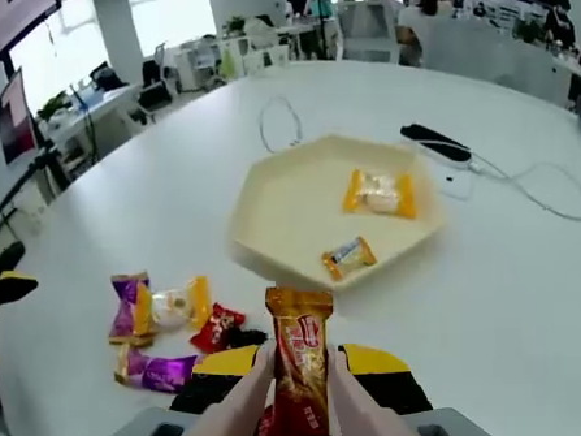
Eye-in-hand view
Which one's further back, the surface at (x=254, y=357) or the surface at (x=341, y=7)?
The surface at (x=341, y=7).

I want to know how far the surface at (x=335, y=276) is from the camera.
Approximately 22 cm.

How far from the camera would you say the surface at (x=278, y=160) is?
Approximately 33 cm.

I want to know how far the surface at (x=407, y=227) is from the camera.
Approximately 25 cm.

